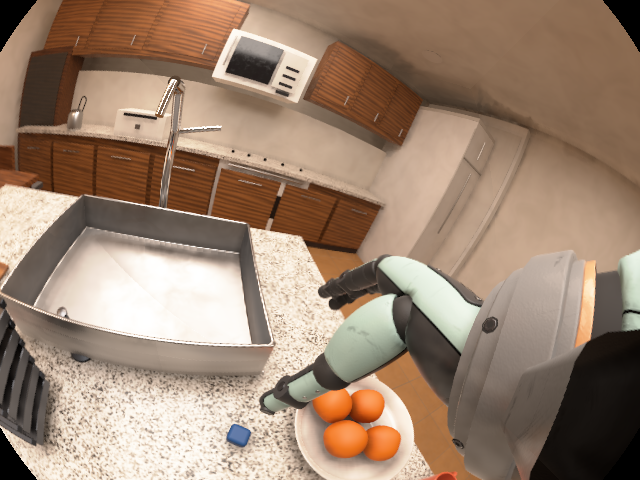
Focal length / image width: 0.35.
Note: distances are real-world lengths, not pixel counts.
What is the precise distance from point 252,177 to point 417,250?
2138 mm

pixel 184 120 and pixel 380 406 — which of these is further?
pixel 184 120

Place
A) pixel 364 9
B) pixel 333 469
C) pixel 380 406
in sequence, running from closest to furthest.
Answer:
pixel 333 469, pixel 380 406, pixel 364 9

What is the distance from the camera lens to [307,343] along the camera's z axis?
555 millimetres

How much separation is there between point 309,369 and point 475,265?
310.0 centimetres

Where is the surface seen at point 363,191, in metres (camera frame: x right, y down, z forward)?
(0.643, -0.717, 3.209)

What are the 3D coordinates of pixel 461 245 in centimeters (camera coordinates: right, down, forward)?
(183.6, 7.1, 250.0)

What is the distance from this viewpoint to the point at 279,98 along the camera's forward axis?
2.017 meters

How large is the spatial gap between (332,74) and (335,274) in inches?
94.30

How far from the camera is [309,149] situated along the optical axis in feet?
9.082

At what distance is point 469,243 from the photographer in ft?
7.903

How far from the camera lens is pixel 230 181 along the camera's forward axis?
216.7 centimetres

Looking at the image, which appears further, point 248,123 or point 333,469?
point 248,123

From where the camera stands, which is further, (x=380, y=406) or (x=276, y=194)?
(x=276, y=194)

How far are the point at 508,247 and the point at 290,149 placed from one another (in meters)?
3.012

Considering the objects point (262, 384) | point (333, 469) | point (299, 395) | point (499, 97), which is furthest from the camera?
point (499, 97)

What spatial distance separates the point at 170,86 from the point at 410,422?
917mm

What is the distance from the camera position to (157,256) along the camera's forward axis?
0.557m

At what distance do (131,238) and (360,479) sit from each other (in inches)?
35.07

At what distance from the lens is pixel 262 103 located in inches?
87.84

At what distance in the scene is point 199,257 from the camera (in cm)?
64.7

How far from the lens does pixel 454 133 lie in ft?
7.045

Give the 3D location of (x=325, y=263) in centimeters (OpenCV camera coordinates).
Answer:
(7.1, 30.3, 286.9)
